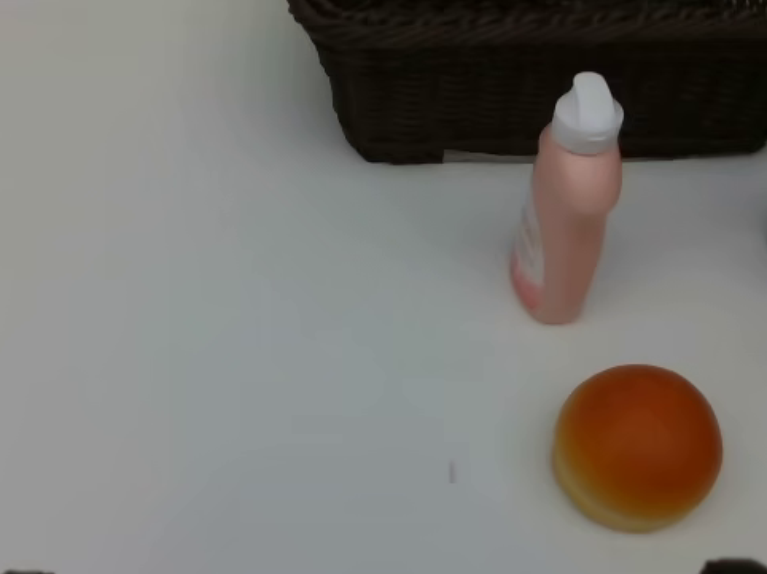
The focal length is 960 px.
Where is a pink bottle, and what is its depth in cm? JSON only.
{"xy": [576, 169], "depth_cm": 40.8}
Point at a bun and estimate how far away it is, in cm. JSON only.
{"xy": [637, 434], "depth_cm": 38.6}
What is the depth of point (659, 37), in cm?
43.9
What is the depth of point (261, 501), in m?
0.423
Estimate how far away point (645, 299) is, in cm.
49.0
